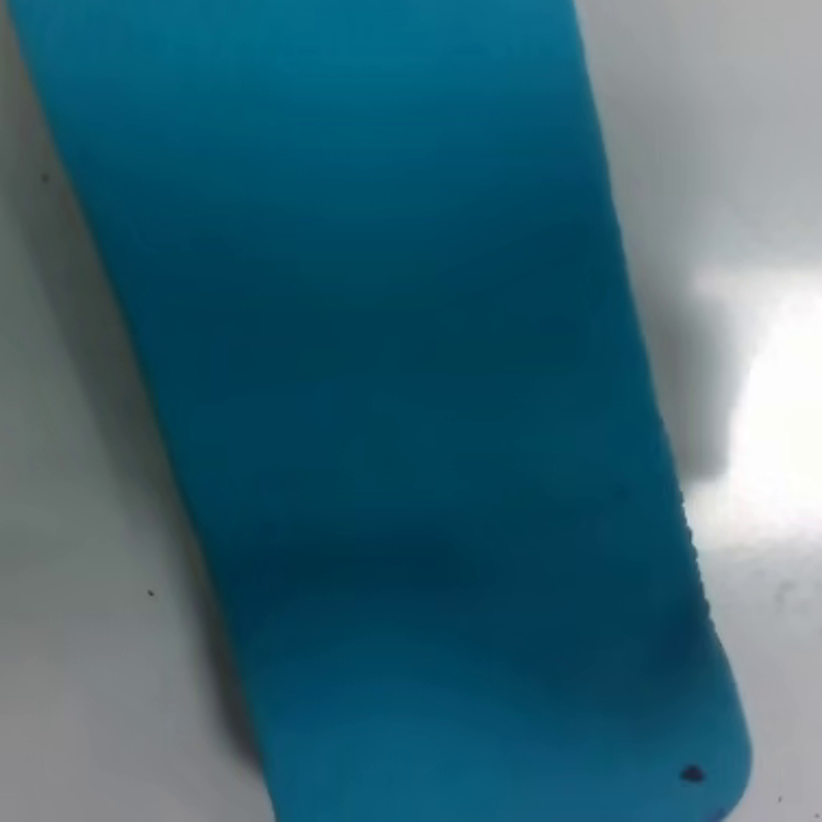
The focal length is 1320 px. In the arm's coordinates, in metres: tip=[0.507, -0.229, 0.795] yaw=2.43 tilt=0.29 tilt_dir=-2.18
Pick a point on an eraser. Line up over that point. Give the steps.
Eraser: at (364, 325)
Going straight down, the gripper lands at: (324, 542)
Gap right in the picture ≈ 0.004 m
Gap up in the picture ≈ 0.025 m
Picture right, in the arm's axes = (cos(yaw), sin(yaw)) = (cos(2.43), sin(2.43)) = (-0.757, 0.653)
Picture up, in the arm's axes = (-sin(yaw), cos(yaw)) = (-0.653, -0.757)
Move = gap right × picture right + gap up × picture up = 0.004 × (-0.757, 0.653) + 0.025 × (-0.653, -0.757) = (-0.019, -0.016) m
Goal = tip + move = (0.507, -0.229) + (-0.019, -0.016) = (0.488, -0.245) m
Distance to move = √((-0.019)² + (-0.016)²) = 0.025 m
Already lined up (within 0.02 m)? 0.025 ≥ 0.02, so no
